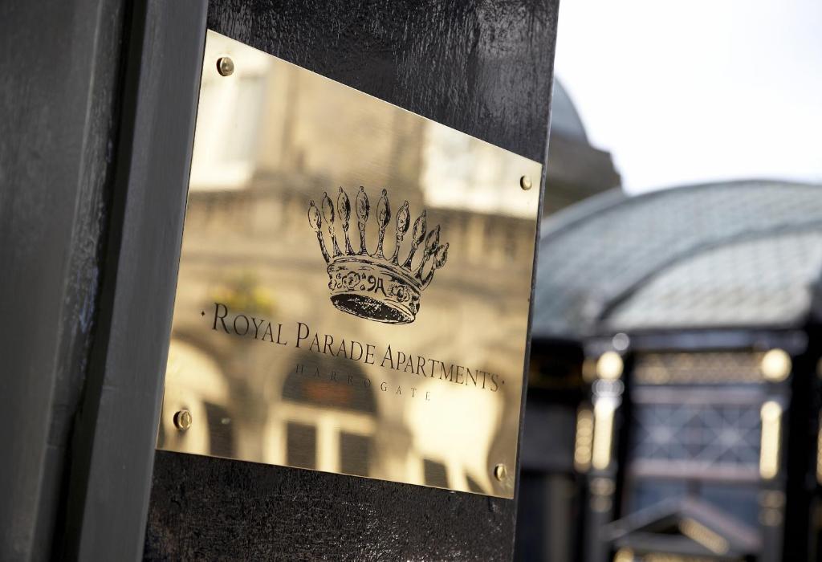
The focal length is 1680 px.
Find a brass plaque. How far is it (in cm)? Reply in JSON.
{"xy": [347, 284], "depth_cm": 128.2}
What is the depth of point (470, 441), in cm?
137.2
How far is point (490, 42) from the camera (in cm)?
144.5
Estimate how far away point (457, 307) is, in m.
1.367
